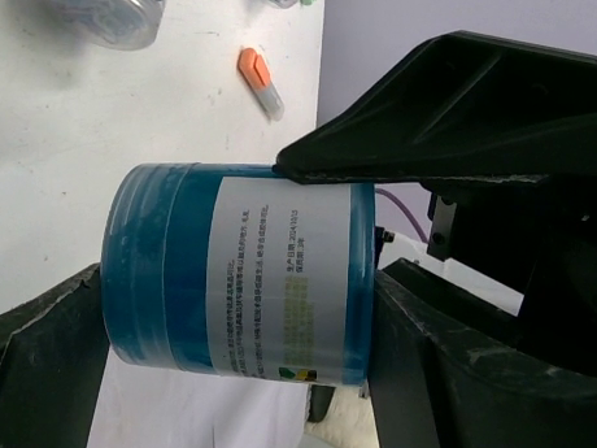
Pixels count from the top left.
Give me the width of the blue jar, please. Round it. Tell me briefly.
The real width of the blue jar is roughly 0.07m.

Depth reading at the blue jar? Round it. Tell me briefly.
From the lens, the blue jar is about 0.12m away.

